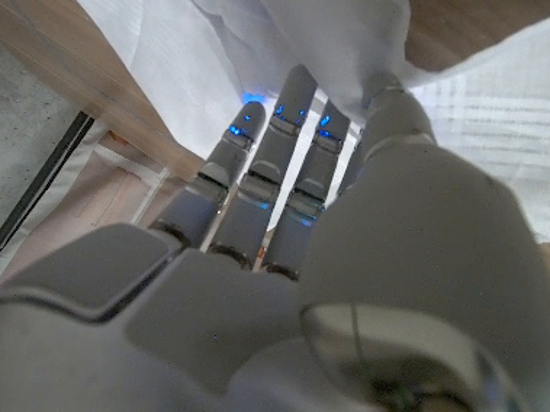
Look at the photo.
The spot at (83, 209) appears at a camera distance of 26.9 in.
From where the picture was taken, the spot at (58, 137) is about 28.0 in away.
The vector from the spot at (83, 209) to the spot at (16, 205) has a length of 6.2 in.
Seen from the camera, the spot at (141, 193) lies at a depth of 27.5 in.
